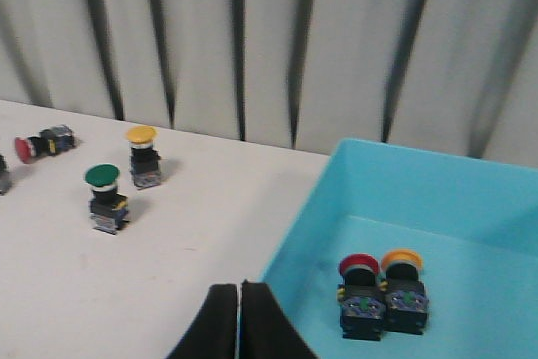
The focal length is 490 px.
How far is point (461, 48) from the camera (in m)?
0.565
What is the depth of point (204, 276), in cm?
52.9
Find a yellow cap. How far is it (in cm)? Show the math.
Location: (141, 134)
Opposite edges: (126, 135), (156, 135)
Size in the image = 156 - 126 = 30 px
Actual size ≈ 3.8 cm
Depth = focal length * actual size / size in the image = 490 * 3.8 / 30 = 62.1 cm
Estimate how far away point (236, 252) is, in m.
0.559
